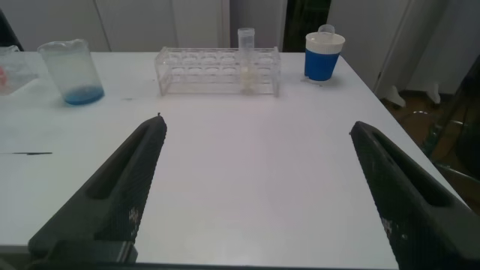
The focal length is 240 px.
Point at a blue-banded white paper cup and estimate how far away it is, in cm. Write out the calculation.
Pixel: (325, 42)
Edges: (323, 80), (326, 24)
Size in pixels = sqrt((326 - 323)^2 + (80 - 24)^2) = 56 px
True size: about 11.3 cm
Distance = focal length * true size / size in pixels = 240 * 11.3 / 56 = 48.4 cm
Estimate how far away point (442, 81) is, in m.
1.729
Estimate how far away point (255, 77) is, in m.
0.476
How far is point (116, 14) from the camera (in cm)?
129.1
